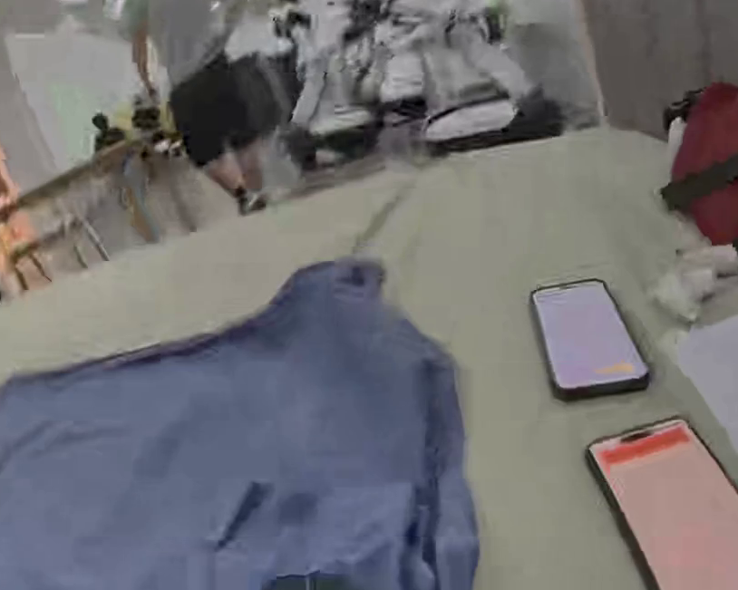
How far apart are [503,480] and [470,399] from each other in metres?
0.092

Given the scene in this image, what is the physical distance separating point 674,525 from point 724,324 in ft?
0.718

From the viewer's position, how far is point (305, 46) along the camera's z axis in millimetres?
3580

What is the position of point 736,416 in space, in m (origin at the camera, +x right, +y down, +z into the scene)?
(0.252, 0.072, 0.288)

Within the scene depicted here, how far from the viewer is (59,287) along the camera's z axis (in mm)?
1224

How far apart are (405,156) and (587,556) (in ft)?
11.514

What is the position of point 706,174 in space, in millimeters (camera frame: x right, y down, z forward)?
(387, -147, 508)

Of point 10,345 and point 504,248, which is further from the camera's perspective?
point 10,345

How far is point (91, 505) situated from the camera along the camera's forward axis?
14.58 inches

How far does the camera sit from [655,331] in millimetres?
401

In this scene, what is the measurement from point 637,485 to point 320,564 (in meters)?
0.196

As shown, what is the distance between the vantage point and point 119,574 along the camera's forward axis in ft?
0.967

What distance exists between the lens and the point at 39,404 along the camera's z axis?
572mm

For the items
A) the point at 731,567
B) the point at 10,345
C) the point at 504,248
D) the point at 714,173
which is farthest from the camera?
the point at 10,345

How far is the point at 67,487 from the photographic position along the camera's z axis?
15.76 inches

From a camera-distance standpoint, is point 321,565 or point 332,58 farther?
point 332,58

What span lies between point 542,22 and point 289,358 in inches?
143.38

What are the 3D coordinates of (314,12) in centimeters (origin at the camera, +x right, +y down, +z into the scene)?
(-35.4, -214.3, 353.3)

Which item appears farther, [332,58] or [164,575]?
[332,58]

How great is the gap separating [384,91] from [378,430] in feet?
16.070

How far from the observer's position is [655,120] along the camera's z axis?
2.710 feet

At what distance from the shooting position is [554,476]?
0.305m

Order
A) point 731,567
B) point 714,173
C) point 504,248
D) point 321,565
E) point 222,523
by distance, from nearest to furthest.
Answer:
1. point 731,567
2. point 321,565
3. point 222,523
4. point 714,173
5. point 504,248
